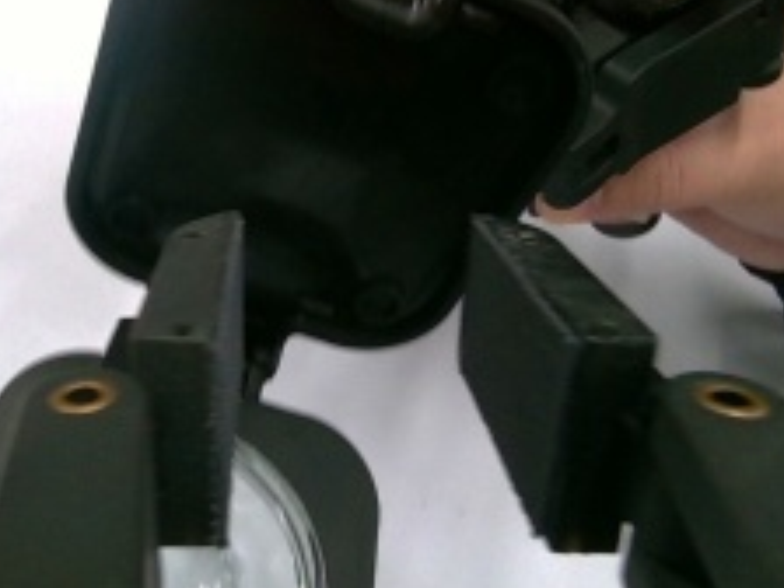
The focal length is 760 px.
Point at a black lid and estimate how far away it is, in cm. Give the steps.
Pixel: (320, 99)
Edge pixels: (104, 40), (518, 212)
Size in pixels = √((518 − 104)² + (212 − 40)²) = 448 px
Real size ≈ 6.9 cm
Distance from the camera = focal length × real size ÷ size in pixels = 760 × 6.9 ÷ 448 = 11.7 cm
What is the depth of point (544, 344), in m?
0.081
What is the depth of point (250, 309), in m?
0.145
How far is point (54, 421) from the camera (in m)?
0.070
